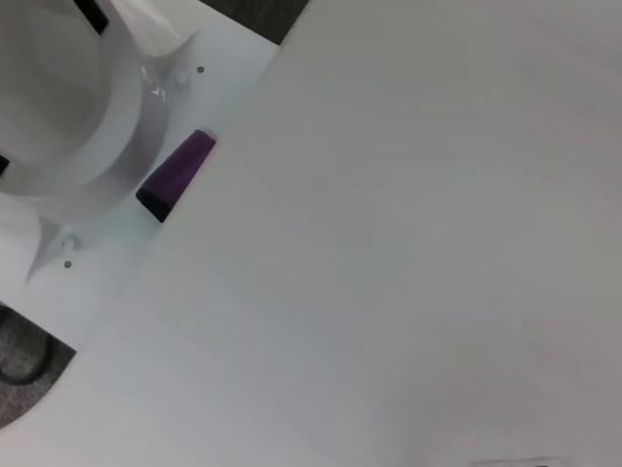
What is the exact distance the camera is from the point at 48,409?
0.232 metres

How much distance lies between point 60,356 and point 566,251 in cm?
91.0

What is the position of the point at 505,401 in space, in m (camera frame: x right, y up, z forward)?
(0.061, -0.053, 0.225)

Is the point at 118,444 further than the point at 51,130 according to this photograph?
No

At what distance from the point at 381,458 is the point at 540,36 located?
15.1 cm

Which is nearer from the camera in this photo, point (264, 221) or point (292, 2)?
point (264, 221)

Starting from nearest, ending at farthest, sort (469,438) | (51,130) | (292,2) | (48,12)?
(469,438)
(48,12)
(51,130)
(292,2)

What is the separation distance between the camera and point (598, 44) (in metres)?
0.244

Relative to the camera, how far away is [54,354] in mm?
1012

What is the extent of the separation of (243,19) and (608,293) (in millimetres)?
858

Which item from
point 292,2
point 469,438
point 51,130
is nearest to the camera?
point 469,438

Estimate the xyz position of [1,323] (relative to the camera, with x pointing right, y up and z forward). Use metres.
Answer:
(-0.442, -0.129, 1.018)

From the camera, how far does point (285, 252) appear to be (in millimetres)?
236

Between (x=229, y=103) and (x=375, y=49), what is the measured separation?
533 millimetres

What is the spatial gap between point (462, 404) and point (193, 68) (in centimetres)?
61.9

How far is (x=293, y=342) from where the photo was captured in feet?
0.757

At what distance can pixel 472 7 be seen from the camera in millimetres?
249

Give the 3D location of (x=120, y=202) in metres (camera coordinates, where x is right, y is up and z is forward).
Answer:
(-0.205, 0.033, 0.760)

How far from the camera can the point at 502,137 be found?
0.240 metres

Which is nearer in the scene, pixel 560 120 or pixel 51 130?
pixel 560 120

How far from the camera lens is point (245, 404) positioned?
0.228m

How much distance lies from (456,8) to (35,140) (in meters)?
0.488

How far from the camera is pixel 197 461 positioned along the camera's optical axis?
0.225 meters
